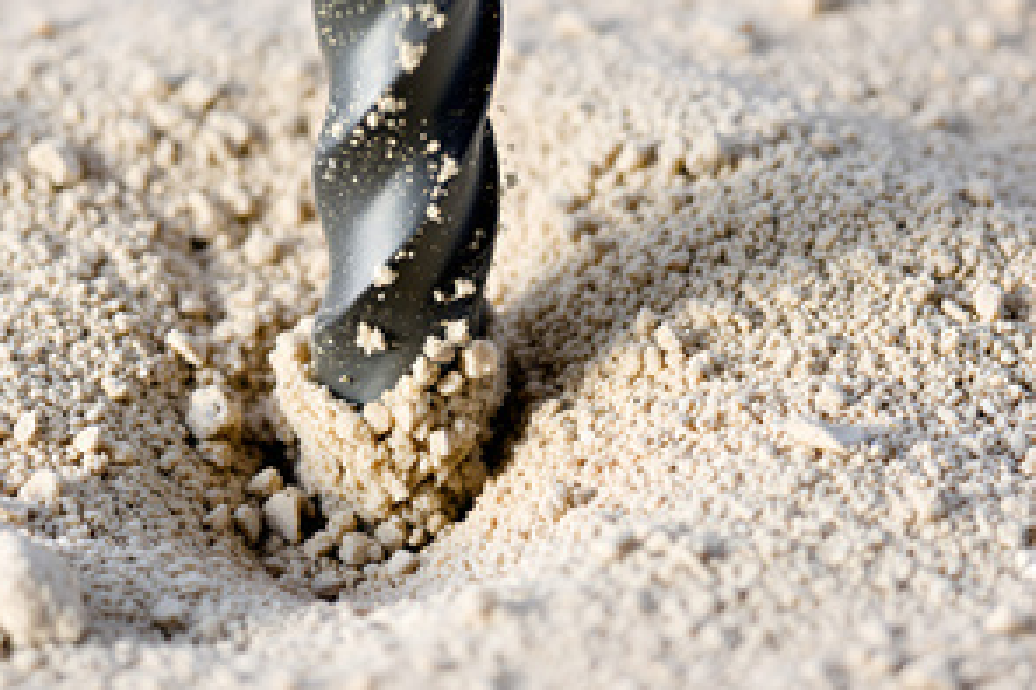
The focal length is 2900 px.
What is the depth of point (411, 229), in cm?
18.2
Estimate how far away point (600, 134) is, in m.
0.21
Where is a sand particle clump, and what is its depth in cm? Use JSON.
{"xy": [397, 429], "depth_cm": 18.6}
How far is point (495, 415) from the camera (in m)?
0.19
